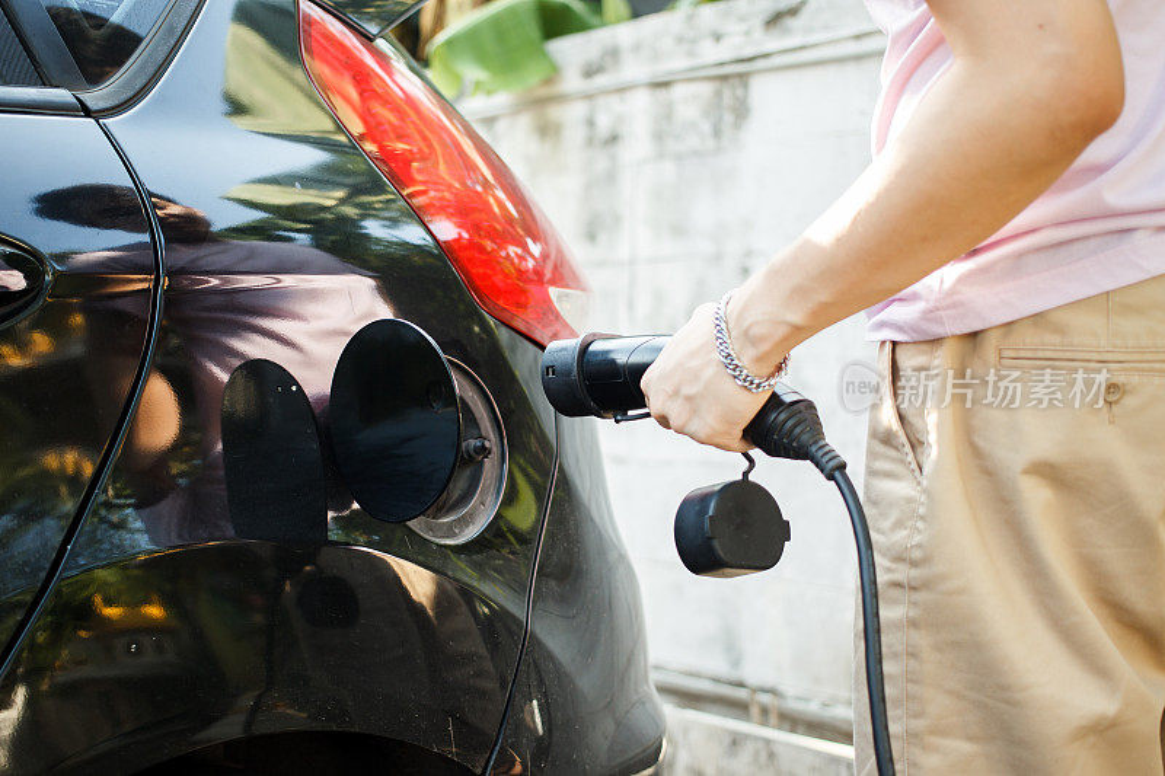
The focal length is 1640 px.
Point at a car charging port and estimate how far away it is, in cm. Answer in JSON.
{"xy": [469, 468], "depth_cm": 121.1}
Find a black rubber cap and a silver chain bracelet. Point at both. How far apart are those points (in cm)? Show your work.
Black rubber cap: pixel (730, 530), depth: about 110.5 cm
Silver chain bracelet: pixel (736, 361), depth: about 107.0 cm
Difference across the image: about 11.3 cm
Depth difference = 110.5 - 107.0 = 3.5 cm
Straight-line distance = sqrt(difference across the image^2 + depth difference^2) = sqrt(11.3^2 + 3.5^2) = 11.8 cm
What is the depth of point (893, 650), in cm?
109.8
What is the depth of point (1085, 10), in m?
0.933
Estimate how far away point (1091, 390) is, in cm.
105.8
